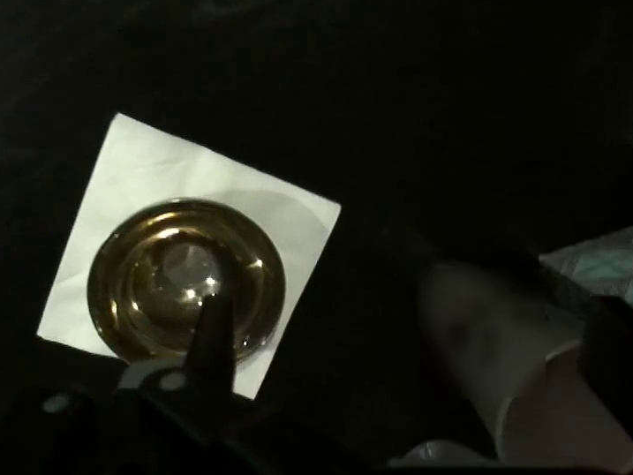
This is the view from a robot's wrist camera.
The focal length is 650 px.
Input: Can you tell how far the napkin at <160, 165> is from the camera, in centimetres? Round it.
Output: 43 cm
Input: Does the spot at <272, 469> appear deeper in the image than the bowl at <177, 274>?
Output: no
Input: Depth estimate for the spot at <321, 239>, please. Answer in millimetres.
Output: 466 mm
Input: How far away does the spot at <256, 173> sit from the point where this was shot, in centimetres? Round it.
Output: 44 cm
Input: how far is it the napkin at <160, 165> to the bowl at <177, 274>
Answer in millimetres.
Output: 73 mm
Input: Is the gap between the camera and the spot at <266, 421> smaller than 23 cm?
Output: yes
